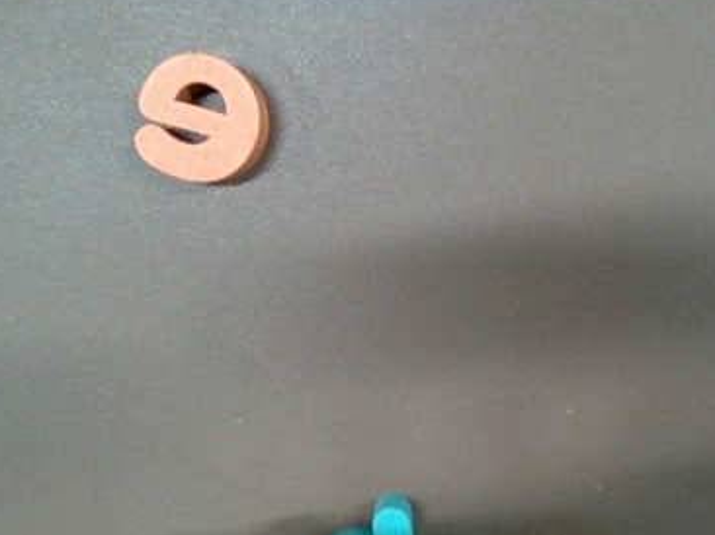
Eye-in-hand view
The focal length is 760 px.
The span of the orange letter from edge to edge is 3 cm.
